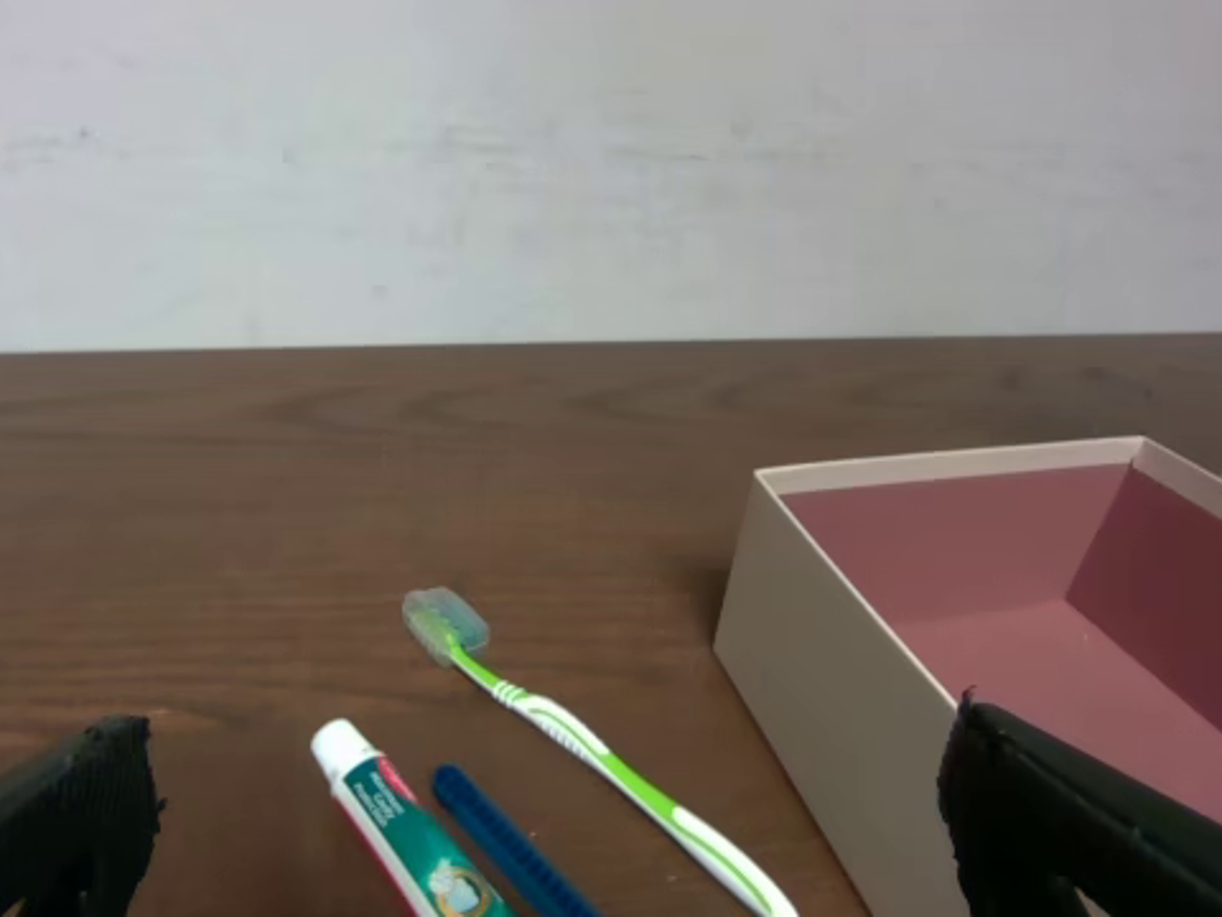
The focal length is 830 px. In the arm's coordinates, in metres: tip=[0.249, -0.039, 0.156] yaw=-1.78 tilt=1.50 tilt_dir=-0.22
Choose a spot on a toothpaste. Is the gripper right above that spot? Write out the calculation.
Toothpaste: at (434, 874)
Where the gripper would land: below the picture
Error right in the picture ≈ -0.015 m
Error up in the picture ≈ 0.082 m
Picture right, in the arm's axes = (cos(yaw), sin(yaw)) = (cos(-1.78), sin(-1.78)) = (-0.208, -0.978)
Picture up, in the arm's axes = (-sin(yaw), cos(yaw)) = (0.978, -0.208)
Move = error right × picture right + error up × picture up = -0.015 × (-0.208, -0.978) + 0.082 × (0.978, -0.208) = (0.083, -0.002) m
New position = tip + move = (0.249, -0.039) + (0.083, -0.002) = (0.332, -0.041) m
Distance to move = √(0.083² + (-0.002)²) = 0.083 m
Lined up (within 0.02 m)? 0.083 ≥ 0.02, so no
